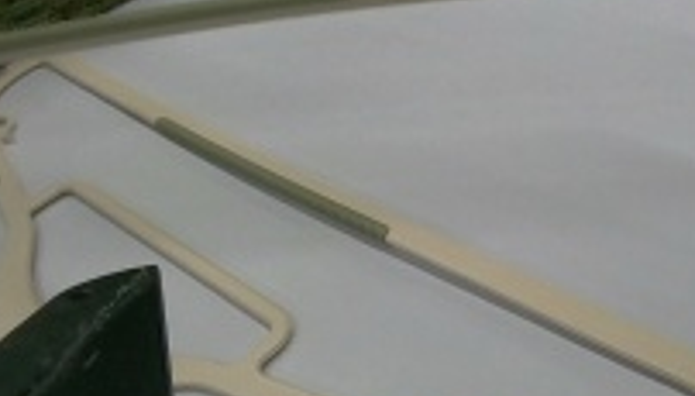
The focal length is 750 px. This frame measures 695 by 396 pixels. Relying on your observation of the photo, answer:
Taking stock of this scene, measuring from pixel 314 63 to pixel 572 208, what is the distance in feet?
0.557

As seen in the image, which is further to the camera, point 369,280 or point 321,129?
point 321,129

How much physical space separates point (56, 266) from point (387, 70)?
0.562 feet

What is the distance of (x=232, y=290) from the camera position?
0.269m

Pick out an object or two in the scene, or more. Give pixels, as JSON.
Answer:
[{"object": "raised hanger", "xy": [215, 8]}]

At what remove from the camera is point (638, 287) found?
0.760 feet

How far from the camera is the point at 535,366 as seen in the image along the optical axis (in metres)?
0.218

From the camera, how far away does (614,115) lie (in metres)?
0.303

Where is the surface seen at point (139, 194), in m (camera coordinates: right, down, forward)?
(-0.087, -0.001, 0.330)

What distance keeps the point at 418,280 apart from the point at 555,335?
0.173 ft

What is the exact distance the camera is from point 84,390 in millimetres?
76

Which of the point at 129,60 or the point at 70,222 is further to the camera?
the point at 129,60

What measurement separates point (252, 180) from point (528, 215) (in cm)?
11.7

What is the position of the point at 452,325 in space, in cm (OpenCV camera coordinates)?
(3.4, 4.1, 23.8)

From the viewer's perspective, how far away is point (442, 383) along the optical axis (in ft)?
0.726

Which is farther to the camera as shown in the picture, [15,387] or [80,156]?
[80,156]

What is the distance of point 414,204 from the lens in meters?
0.287

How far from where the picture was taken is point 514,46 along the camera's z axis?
0.360 m
